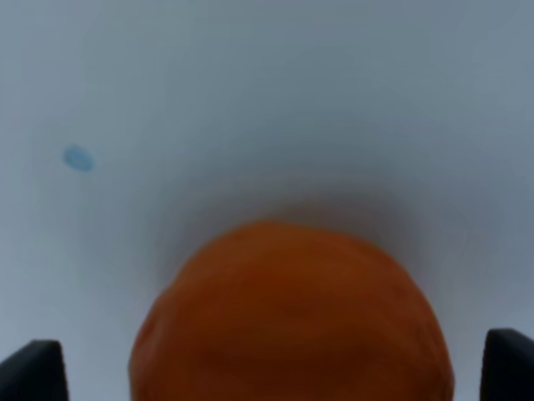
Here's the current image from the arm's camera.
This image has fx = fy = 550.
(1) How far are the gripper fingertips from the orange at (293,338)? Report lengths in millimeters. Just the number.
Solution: 12
